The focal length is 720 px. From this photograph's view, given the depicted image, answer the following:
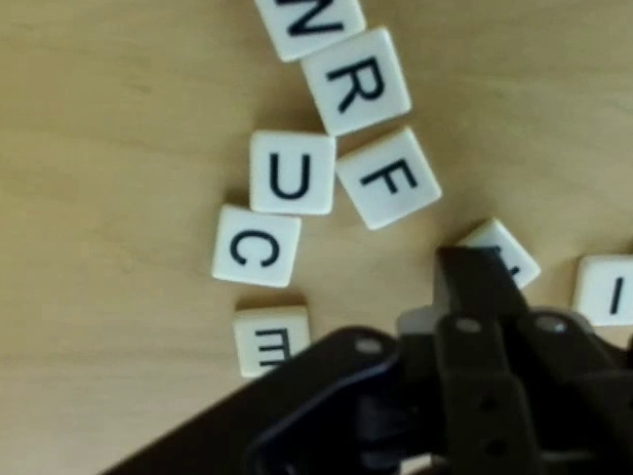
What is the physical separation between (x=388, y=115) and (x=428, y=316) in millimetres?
47

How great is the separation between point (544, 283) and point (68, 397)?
0.412 ft

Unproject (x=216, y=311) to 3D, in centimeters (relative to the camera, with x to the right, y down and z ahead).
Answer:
(-2.5, 1.8, 17.8)

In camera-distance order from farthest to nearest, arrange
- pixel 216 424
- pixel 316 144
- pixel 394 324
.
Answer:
pixel 394 324 → pixel 316 144 → pixel 216 424

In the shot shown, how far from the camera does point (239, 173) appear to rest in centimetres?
16.1

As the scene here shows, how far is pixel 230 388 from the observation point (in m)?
0.190

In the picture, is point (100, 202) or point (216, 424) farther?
point (100, 202)

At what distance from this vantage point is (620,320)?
0.178 metres

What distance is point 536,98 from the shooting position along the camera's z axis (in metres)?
0.154

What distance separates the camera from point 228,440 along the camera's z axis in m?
0.099

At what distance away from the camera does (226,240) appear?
0.164m

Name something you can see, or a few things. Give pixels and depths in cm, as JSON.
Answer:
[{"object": "letter tile", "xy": [507, 251], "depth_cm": 17.0}]

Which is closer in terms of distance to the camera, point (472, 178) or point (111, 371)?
point (472, 178)

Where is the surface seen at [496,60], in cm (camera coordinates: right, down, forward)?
(3.8, -3.8, 15.0)

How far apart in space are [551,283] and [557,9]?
6.8cm

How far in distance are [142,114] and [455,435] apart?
9.7 cm

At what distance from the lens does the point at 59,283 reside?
17.4 centimetres

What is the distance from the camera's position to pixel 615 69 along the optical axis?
0.151 m
